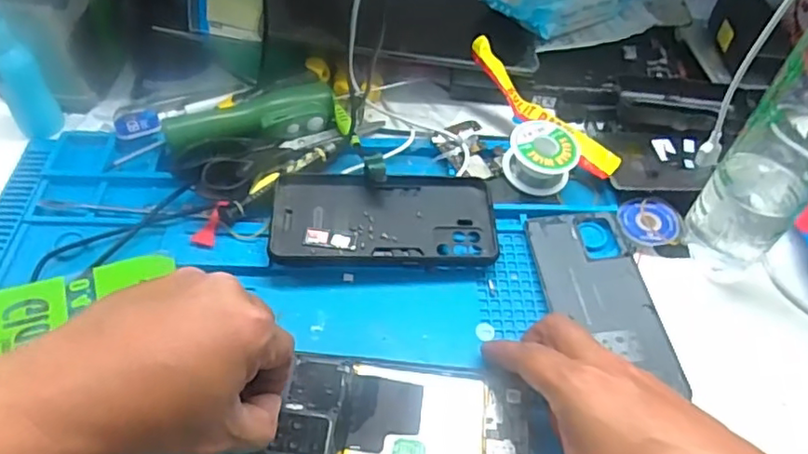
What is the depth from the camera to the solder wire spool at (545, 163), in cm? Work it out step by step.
Edges: (502, 159), (580, 159)
Physical size across the view: about 6.2 cm
Apparent size = 580 - 502 = 78 px
Focal length: about 600 px
Depth = focal length * physical size / apparent size = 600 * 6.2 / 78 = 47.7 cm
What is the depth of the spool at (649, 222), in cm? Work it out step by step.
Edges: (617, 221), (682, 221)
Physical size across the view: about 4.9 cm
Apparent size = 682 - 617 = 65 px
Depth = focal length * physical size / apparent size = 600 * 4.9 / 65 = 45.2 cm
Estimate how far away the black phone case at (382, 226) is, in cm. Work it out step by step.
Edges: (270, 218), (495, 220)
Physical size across the view: about 16.6 cm
Apparent size = sqrt((495 - 270)^2 + (220 - 218)^2) = 225 px
Depth = focal length * physical size / apparent size = 600 * 16.6 / 225 = 44.3 cm
